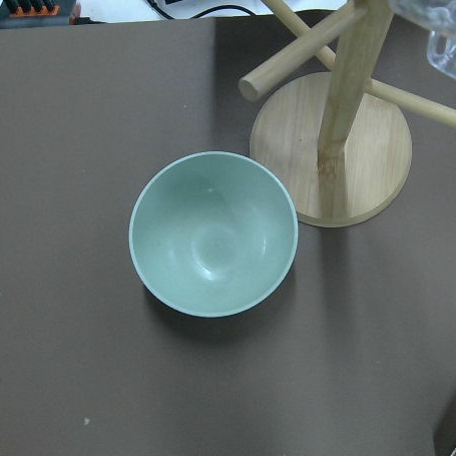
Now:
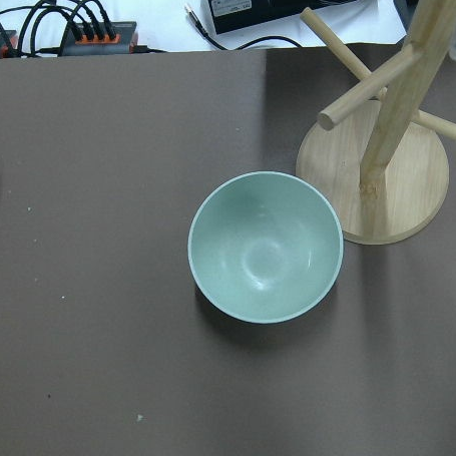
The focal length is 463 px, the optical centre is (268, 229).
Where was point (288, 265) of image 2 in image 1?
[242, 252]
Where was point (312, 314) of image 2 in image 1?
[269, 303]
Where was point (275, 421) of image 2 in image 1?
[232, 418]
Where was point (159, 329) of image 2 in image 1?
[106, 325]
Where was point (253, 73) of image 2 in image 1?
[201, 44]
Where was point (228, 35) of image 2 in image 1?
[178, 5]
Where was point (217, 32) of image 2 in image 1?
[167, 2]
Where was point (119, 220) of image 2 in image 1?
[58, 209]
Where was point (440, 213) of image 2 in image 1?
[403, 192]
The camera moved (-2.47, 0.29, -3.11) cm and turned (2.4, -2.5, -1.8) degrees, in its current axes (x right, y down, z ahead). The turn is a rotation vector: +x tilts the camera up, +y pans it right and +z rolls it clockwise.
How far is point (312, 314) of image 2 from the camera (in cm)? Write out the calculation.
Match in image 1: (269, 303)
Lens distortion: small
Corrected for the turn = (269, 303) rotated by (-2.4, 2.5, 1.8) degrees = (287, 323)
Shift in x = 287 - 312 = -25 px
Pixels from centre = 287 - 268 = 19 px
Depth = (focal length × move right - pixels from centre × move ahead) / shift = (463 × (-2.47) - 19 × (-3.11)) / (-25) = (-1143.61 - (-59.09)) / (-25) = -1084.52 / (-25) = 43.4 cm
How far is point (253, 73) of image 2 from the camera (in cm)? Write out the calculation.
Match in image 1: (201, 44)
Lens distortion: small
Corrected for the turn = (201, 44) rotated by (-2.4, 2.5, 1.8) degrees = (228, 65)
Shift in x = 228 - 253 = -25 px
Pixels from centre = 228 - 268 = -40 px
Depth = (focal length × move right - pixels from centre × move ahead) / shift = (463 × (-2.47) - (-40) × (-3.11)) / (-25) = (-1143.61 - 124.4) / (-25) = -1268.01 / (-25) = 50.7 cm
